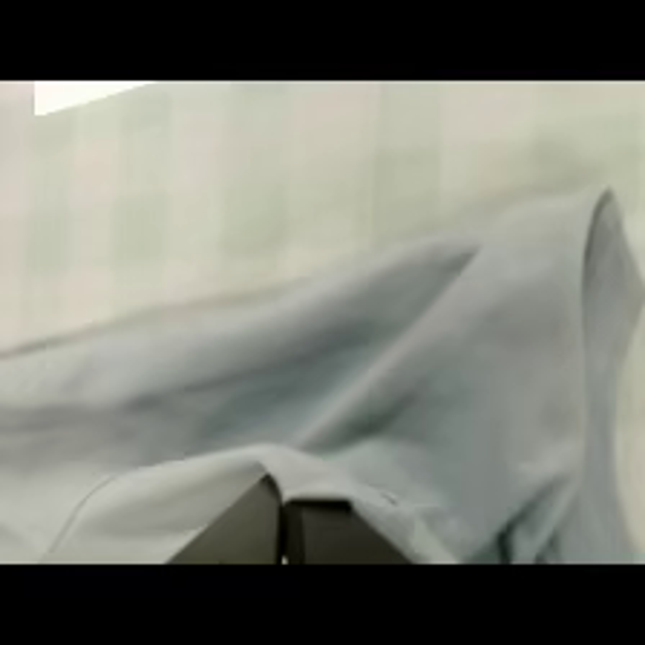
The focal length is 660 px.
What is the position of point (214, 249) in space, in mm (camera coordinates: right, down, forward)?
(-34, -57, 343)

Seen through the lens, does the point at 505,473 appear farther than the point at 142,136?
No

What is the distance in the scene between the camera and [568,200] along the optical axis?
258 millimetres

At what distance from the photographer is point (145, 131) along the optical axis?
0.370m

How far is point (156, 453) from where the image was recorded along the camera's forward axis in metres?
0.335

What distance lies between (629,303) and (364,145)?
0.133 meters

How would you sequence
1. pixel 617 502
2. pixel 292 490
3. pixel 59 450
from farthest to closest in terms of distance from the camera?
1. pixel 59 450
2. pixel 617 502
3. pixel 292 490

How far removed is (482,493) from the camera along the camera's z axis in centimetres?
25.5

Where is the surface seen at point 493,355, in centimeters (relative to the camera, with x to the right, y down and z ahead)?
(8.4, -0.1, 26.0)

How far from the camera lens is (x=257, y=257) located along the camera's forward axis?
329 millimetres

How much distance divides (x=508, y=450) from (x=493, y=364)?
3.4cm

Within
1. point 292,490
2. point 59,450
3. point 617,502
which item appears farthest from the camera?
point 59,450

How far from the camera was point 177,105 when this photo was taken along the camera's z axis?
35.8 cm

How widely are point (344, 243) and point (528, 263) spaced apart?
84 millimetres

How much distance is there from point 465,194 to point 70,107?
0.254m

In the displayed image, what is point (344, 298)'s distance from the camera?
294 mm

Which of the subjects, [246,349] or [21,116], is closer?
[246,349]

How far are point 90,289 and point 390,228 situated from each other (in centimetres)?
18.5

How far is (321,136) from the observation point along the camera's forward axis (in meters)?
0.316

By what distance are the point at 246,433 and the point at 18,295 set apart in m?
0.195

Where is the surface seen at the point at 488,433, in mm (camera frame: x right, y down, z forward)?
(81, 29, 258)

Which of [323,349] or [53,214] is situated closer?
[323,349]

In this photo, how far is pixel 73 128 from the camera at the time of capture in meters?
0.394
